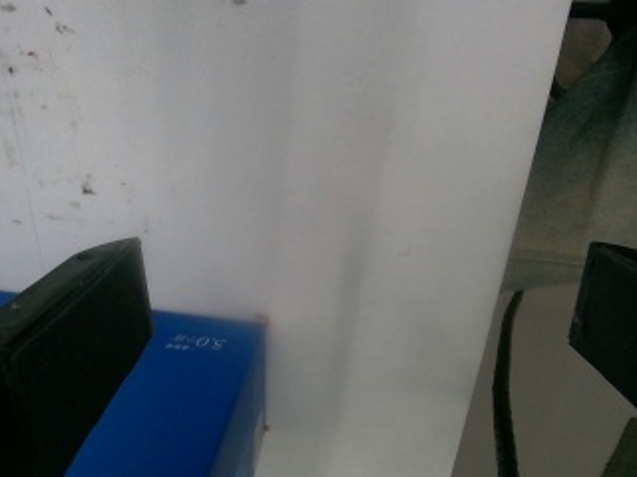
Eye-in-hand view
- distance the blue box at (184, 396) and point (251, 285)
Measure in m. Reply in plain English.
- The segment joining the blue box at (184, 396) and point (251, 285) has a length of 0.080 meters.
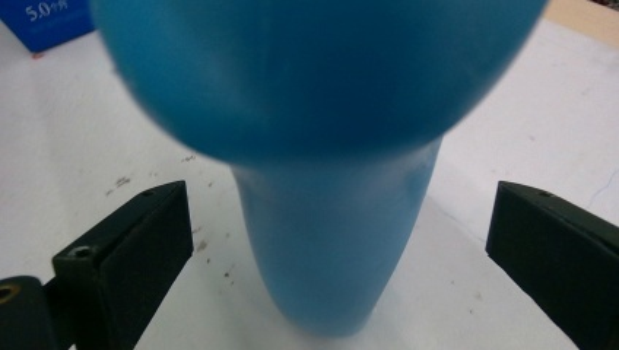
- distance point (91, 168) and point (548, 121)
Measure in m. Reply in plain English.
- The segment joining point (91, 168) and point (548, 121) has a length of 0.302 meters.
